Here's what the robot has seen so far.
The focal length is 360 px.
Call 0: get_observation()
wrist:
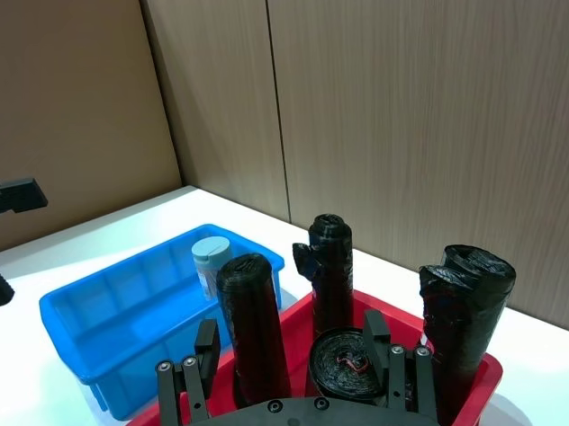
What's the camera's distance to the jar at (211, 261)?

Judging by eye, the jar at (211, 261) is 437mm from the camera.

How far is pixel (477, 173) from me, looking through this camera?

The depth of pixel (477, 173) is 395mm.

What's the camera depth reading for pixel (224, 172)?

In this image, the depth of pixel (224, 172) is roughly 790mm.

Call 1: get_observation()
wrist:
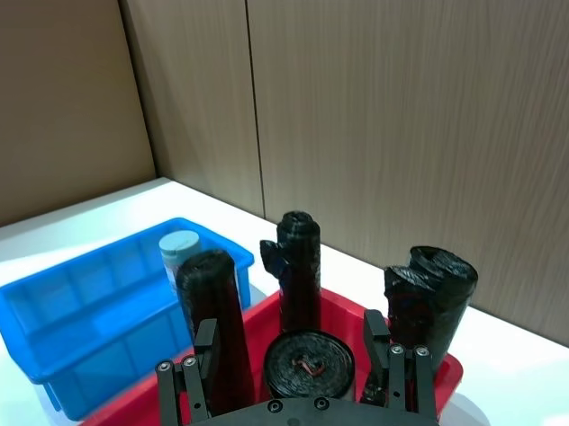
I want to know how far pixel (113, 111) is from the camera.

The depth of pixel (113, 111) is 812mm.

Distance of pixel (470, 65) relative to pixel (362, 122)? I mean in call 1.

Measured in 3D, the distance from pixel (362, 122) to pixel (470, 65) is 139mm.

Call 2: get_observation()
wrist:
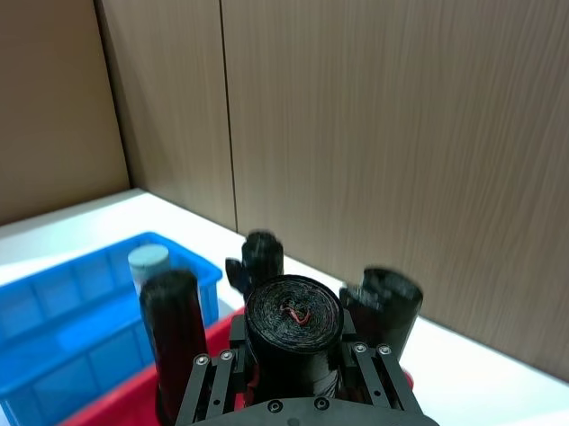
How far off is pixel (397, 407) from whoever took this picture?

The depth of pixel (397, 407) is 120mm.

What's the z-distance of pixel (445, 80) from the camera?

Pixel (445, 80) lies at roughly 356mm from the camera.

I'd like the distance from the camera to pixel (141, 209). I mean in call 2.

Pixel (141, 209) lies at roughly 789mm from the camera.

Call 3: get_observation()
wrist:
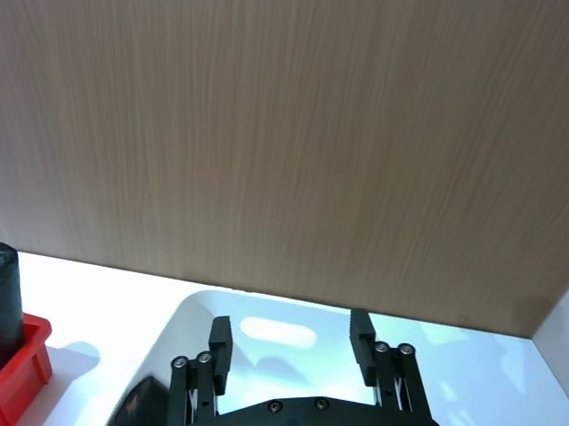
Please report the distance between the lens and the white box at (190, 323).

From the lens, the white box at (190, 323) is about 348mm away.

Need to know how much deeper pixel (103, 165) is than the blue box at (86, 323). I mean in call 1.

Pixel (103, 165) sits deeper in the scene than the blue box at (86, 323), by 398mm.

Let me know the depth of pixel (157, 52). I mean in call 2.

Pixel (157, 52) is at a depth of 671mm.

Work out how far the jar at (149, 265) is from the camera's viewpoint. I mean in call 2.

Relative to the camera, the jar at (149, 265) sits at a depth of 428mm.

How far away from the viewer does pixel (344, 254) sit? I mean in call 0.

From the lens, pixel (344, 254) is about 308mm away.

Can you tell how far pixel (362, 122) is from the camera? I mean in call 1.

Judging by eye, pixel (362, 122) is 453mm from the camera.

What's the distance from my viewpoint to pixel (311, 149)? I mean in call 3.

The camera is separated from pixel (311, 149) by 402mm.

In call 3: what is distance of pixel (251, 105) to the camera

Measured from the camera, pixel (251, 105) is 384mm away.

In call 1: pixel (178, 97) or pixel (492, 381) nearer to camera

Of pixel (178, 97) and pixel (492, 381), the camera is closer to pixel (492, 381).

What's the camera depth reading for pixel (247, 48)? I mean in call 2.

The estimated depth of pixel (247, 48) from the camera is 520mm.

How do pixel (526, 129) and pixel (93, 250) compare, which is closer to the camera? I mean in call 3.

Of pixel (526, 129) and pixel (93, 250), nearest the camera position is pixel (526, 129).

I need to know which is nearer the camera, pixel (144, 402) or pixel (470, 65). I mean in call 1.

Between pixel (144, 402) and pixel (470, 65), the one more in the foreground is pixel (144, 402).

